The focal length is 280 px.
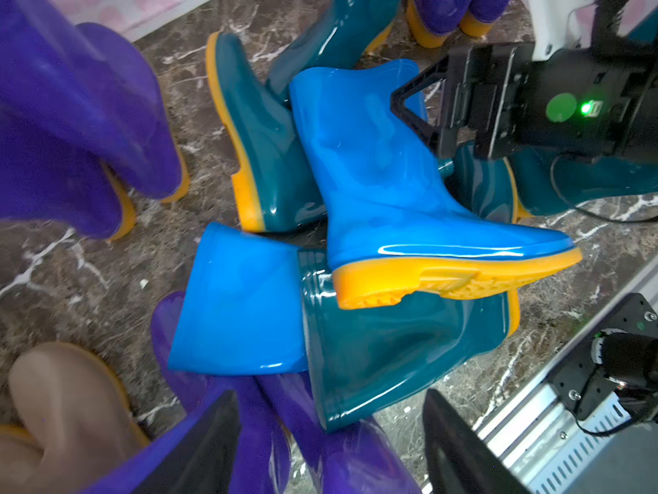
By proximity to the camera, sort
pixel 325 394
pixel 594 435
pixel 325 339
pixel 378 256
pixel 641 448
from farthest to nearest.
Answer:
pixel 641 448
pixel 594 435
pixel 325 339
pixel 325 394
pixel 378 256

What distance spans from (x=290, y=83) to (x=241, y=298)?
0.828ft

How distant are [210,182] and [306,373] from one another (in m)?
0.27

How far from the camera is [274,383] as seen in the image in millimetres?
317

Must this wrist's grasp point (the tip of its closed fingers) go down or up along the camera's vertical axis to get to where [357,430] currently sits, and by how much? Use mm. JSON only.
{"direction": "down", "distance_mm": 110}

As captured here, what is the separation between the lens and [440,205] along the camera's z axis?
0.26 m

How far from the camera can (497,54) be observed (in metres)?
0.17

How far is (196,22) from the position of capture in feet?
1.35

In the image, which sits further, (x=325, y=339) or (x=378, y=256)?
(x=325, y=339)

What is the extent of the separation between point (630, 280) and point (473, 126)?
464 mm

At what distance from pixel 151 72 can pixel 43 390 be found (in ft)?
1.24

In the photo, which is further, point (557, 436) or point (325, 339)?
point (557, 436)

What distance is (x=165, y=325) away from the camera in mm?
316

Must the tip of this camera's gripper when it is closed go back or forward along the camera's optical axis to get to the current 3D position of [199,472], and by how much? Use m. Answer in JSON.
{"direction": "back", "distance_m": 0.028}

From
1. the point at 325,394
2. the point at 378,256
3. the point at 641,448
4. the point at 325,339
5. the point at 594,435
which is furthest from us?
the point at 641,448

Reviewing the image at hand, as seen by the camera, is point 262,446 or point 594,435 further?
point 594,435

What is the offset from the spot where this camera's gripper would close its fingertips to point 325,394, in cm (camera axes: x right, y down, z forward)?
(-0.3, 8.2, 16.9)

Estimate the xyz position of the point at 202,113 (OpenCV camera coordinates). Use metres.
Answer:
(-0.181, -0.180, 0.396)

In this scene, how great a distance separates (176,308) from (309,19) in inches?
17.29

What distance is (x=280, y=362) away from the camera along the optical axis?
0.953 feet

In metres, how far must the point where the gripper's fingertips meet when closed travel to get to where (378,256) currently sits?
0.15

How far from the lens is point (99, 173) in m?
0.32

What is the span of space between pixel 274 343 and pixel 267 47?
0.40 m

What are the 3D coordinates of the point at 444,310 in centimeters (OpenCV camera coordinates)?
(12.5, 6.5, 30.0)

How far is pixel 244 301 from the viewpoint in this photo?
11.92 inches

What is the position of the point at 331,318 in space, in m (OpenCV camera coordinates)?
(0.003, 0.072, 0.299)

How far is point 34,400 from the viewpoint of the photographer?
11.48 inches
